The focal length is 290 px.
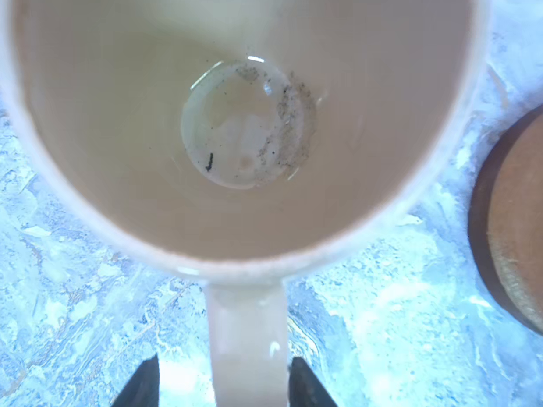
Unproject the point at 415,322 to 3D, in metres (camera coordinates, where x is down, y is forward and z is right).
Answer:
(0.053, 0.153, 0.066)

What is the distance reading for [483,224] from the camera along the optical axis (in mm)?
146

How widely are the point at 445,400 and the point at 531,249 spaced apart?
7.5 cm

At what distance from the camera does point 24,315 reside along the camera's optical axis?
0.449 feet

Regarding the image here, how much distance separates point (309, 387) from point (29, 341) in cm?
15.1

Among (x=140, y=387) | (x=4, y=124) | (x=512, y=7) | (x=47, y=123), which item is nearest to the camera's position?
(x=47, y=123)

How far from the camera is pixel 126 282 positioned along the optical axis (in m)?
0.141

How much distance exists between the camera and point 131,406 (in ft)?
0.218

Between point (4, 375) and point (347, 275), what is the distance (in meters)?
0.186

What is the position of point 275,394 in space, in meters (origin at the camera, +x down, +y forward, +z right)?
(0.041, 0.068, 0.000)

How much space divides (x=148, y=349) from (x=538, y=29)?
0.232 metres

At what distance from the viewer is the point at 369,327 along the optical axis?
15.1 centimetres

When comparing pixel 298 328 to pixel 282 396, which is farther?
pixel 298 328

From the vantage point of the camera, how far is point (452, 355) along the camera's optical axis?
155 mm

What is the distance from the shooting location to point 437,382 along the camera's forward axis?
0.154 meters

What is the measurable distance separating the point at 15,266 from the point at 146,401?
12.0cm

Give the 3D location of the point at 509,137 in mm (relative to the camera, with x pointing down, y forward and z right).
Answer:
(-27, 149, 102)

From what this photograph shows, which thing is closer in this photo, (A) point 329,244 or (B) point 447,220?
(A) point 329,244

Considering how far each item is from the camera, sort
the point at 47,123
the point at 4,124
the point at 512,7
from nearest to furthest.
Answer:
1. the point at 47,123
2. the point at 4,124
3. the point at 512,7

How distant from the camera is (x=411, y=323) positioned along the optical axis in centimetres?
15.3

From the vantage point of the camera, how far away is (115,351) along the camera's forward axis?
141 millimetres

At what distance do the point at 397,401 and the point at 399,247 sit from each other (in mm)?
69
